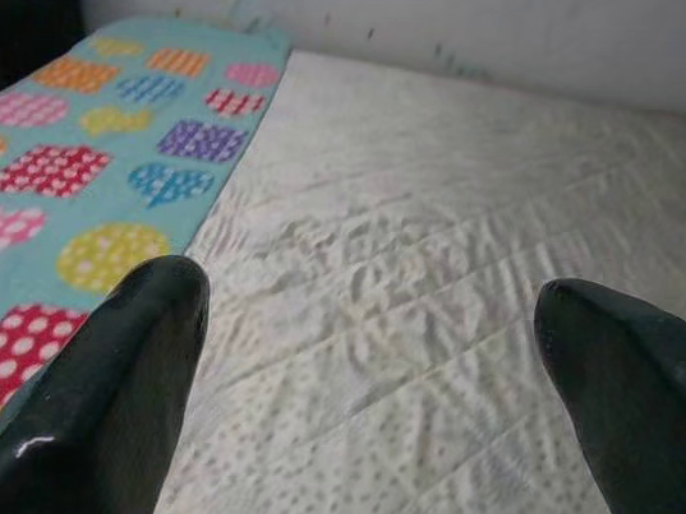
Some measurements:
(1) Depth-wise, the point at [470, 449] or the point at [335, 310]: which comes first?
Solution: point at [470, 449]
(2) The point at [114, 264] is how far from the camera? [m] Digits only.
Solution: 0.639
(3) Is the point at [265, 489] nearer than 0.2 m to the camera or not?
Solution: no
(4) How much distance separates the camera from the point at [475, 512]? [m] Digits only.
Solution: 0.457
(5) Under 0.39 m from the camera, the point at [277, 257]?
Solution: no
(6) What distance separates the point at [515, 175] from the camera? [m] Digits only.
Solution: 0.986
